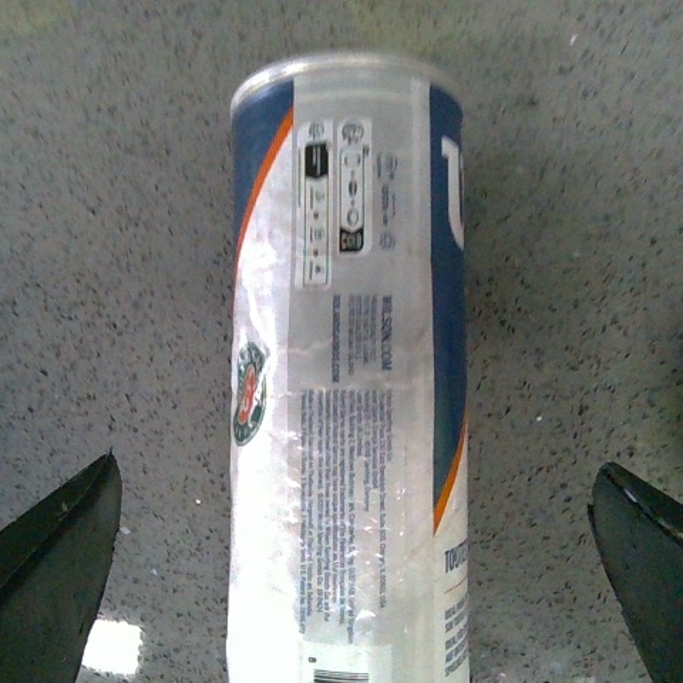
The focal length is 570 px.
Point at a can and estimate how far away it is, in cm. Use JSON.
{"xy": [342, 386], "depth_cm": 15.0}
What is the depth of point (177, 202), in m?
0.238
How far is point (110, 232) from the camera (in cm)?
24.3
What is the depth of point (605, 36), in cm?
21.0
